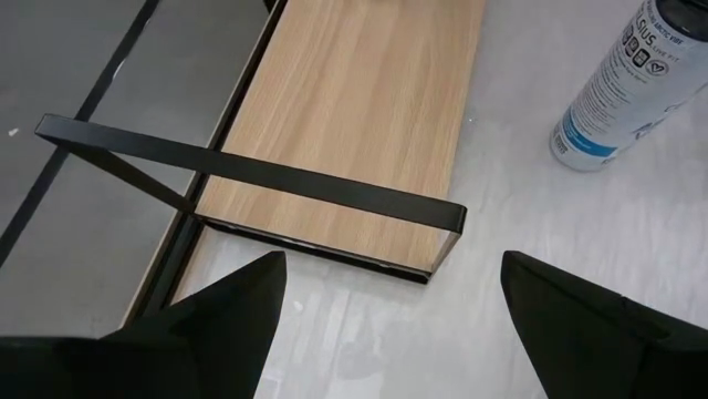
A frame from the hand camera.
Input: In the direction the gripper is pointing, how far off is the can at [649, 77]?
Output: 4.8 inches
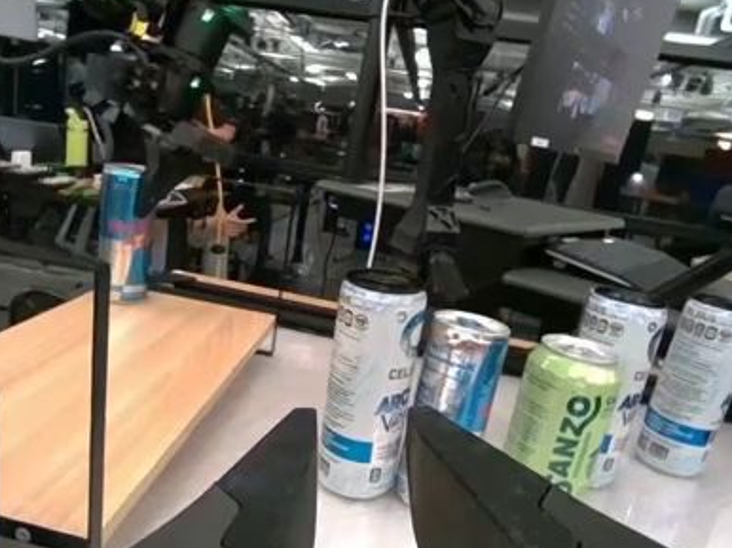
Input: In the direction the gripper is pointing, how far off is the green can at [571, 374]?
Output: 11.4 inches
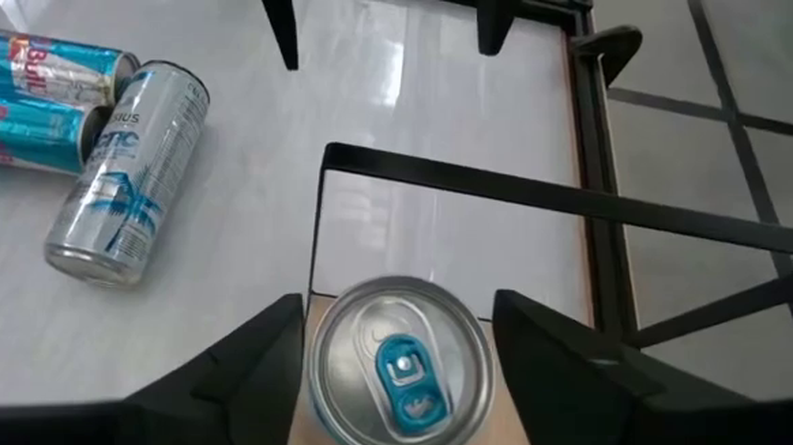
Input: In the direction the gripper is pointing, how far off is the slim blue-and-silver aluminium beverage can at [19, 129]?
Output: 7.7 inches
